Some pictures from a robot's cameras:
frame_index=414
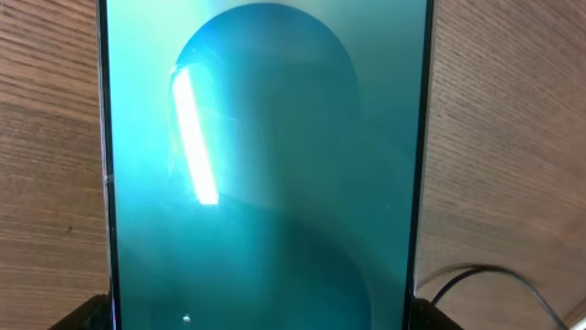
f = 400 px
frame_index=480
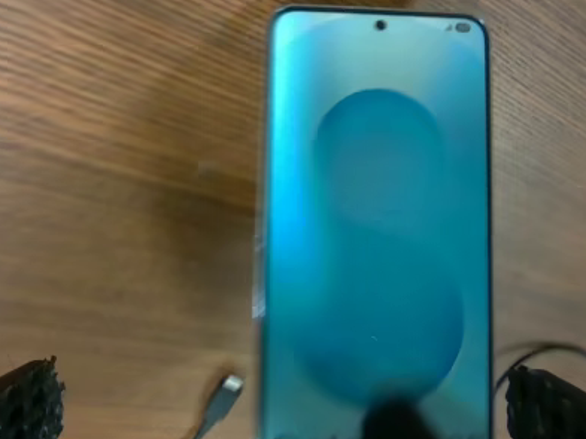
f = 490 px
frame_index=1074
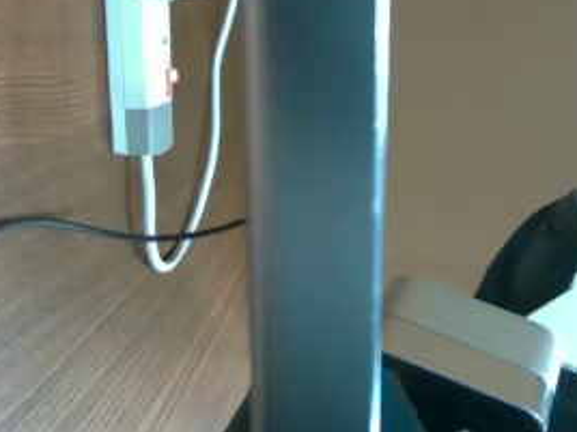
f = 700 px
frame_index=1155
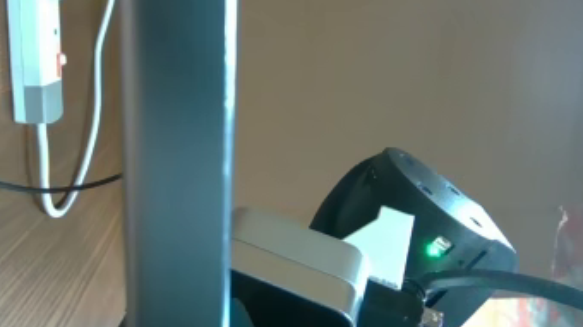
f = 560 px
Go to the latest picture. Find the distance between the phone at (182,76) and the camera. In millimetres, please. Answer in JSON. {"result_mm": 50}
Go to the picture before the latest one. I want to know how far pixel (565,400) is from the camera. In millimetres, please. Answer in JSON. {"result_mm": 151}
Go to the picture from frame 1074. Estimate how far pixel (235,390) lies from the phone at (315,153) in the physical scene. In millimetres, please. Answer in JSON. {"result_mm": 773}
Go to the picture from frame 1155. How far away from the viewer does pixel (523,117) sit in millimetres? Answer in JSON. {"result_mm": 882}
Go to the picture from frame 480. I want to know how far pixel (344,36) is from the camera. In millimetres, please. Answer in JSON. {"result_mm": 128}
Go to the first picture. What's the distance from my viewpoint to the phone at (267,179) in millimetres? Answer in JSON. {"result_mm": 82}
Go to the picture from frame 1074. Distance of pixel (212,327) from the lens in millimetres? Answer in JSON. {"result_mm": 688}
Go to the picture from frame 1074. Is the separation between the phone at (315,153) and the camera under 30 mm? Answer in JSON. {"result": false}
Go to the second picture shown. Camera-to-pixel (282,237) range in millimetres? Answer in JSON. {"result_mm": 129}
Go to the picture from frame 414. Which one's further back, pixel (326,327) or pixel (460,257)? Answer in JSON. {"result": "pixel (460,257)"}
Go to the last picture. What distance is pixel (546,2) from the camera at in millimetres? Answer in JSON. {"result_mm": 835}
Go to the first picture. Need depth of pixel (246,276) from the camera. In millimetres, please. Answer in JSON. {"result_mm": 86}
